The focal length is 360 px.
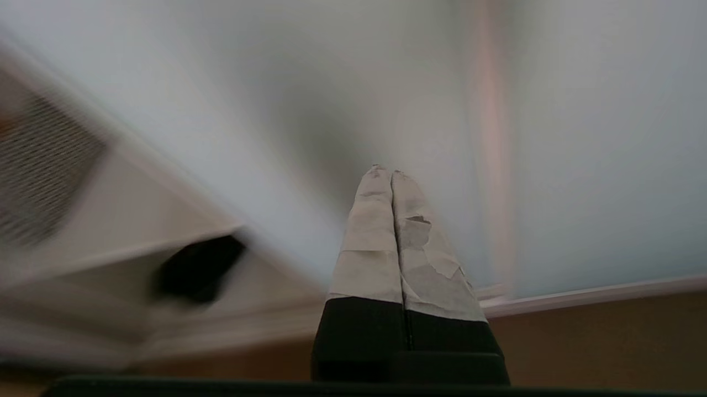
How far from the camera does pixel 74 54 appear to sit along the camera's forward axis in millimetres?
334

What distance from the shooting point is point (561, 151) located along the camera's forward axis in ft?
1.421

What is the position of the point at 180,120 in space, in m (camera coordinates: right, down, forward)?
(-0.200, -0.092, 0.404)

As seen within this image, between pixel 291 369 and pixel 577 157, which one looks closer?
pixel 577 157

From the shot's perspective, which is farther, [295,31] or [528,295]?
[528,295]

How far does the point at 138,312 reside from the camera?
121.9 cm

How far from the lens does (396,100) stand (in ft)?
1.266

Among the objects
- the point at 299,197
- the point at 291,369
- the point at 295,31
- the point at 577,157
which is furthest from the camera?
the point at 291,369

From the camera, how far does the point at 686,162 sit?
1.466 ft

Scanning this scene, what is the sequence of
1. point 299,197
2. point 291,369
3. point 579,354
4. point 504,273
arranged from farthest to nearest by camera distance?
1. point 291,369
2. point 579,354
3. point 504,273
4. point 299,197

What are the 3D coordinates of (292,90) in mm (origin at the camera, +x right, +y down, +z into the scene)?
(-67, -118, 377)

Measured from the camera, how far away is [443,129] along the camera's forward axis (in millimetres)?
418

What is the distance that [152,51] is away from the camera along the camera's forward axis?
33.5 cm

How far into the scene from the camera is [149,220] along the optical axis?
0.781 metres

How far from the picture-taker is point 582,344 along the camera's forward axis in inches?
34.56

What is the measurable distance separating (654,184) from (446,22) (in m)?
0.398

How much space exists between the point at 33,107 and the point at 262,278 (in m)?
0.742

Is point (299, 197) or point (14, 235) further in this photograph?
point (14, 235)

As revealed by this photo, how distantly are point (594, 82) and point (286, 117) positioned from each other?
322 millimetres

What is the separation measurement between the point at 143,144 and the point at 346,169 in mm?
253

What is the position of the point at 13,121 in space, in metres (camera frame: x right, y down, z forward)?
(-0.783, -0.182, 0.806)

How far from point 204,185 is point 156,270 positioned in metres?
0.997

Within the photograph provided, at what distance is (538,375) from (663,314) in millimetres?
344
